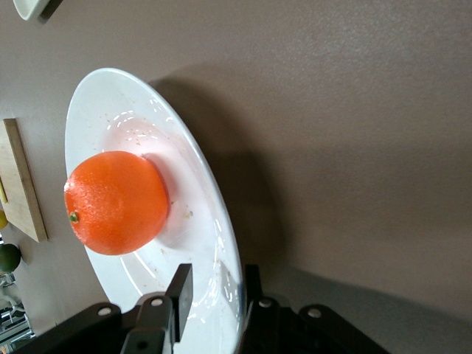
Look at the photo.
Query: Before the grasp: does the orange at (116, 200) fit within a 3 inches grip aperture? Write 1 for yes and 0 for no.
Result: 1
